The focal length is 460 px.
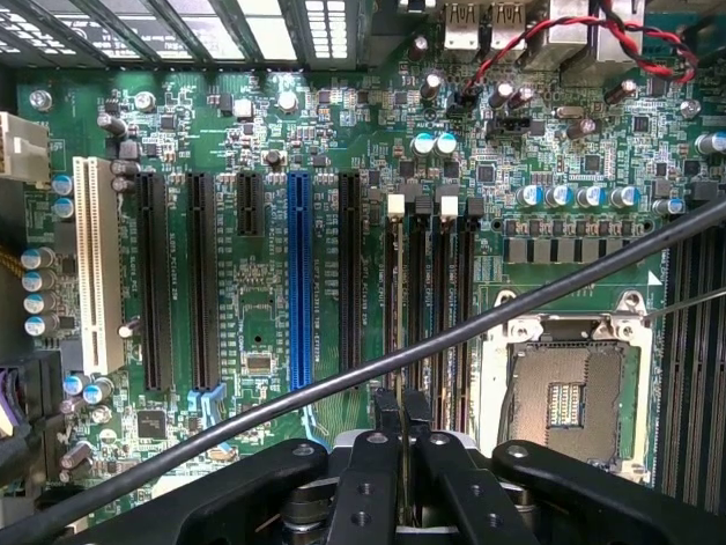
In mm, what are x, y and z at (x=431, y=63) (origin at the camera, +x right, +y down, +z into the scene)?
(28, -87, 188)

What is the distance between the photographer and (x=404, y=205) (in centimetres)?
18.9

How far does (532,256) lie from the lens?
0.19 m

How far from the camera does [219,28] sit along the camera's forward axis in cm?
15.6

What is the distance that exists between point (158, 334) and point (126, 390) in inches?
1.25

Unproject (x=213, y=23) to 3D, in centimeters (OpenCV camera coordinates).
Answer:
(-5.0, -8.3, 15.3)

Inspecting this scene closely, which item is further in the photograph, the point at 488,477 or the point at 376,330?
the point at 376,330

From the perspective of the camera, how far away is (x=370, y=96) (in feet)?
0.62

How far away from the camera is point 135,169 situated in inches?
7.28

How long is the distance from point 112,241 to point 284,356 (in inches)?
3.35

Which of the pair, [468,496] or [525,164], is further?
[525,164]

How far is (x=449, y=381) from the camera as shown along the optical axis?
0.20 meters

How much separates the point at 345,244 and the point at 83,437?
0.14 m

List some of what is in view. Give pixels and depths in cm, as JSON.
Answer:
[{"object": "motherboard", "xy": [256, 302], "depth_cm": 19.5}]

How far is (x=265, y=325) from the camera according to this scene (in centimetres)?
19.5

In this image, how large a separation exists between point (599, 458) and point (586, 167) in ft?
0.42

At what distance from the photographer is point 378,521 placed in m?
0.07

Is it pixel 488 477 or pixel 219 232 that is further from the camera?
pixel 219 232
